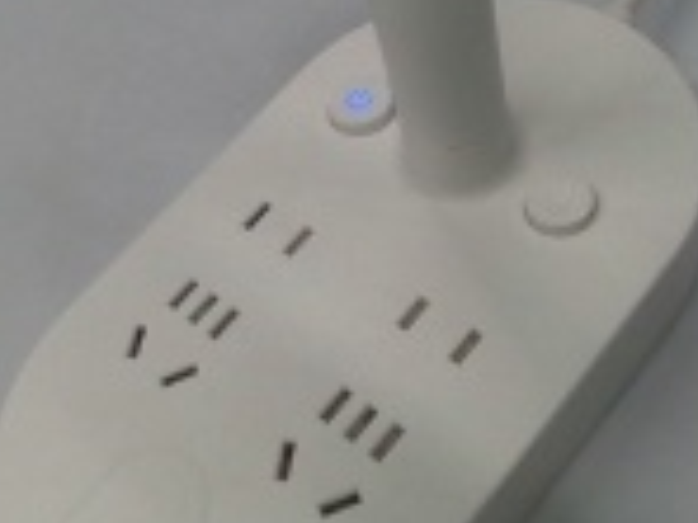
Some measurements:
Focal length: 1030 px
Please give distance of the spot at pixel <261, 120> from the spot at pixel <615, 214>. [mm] 84 mm
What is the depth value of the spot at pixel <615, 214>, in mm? 211 mm
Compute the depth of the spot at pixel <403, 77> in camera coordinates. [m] 0.194 m
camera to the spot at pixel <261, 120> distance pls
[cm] 24.2 cm
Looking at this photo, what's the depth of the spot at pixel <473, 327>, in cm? 20.3 cm
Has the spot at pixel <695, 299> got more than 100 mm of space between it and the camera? Yes
